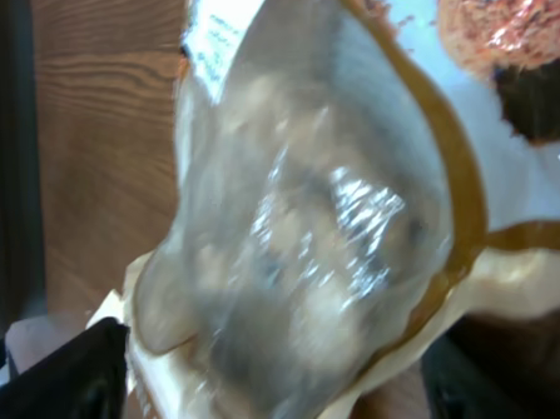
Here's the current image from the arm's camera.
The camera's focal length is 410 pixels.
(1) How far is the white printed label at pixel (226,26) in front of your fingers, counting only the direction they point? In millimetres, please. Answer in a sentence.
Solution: In the gripper's forward direction, the gap from the tips to the white printed label at pixel (226,26) measures 32 millimetres.
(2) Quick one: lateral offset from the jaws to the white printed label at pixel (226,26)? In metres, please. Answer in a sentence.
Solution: Centering the tool tip on the white printed label at pixel (226,26) calls for a sideways translation of 0.014 metres left.
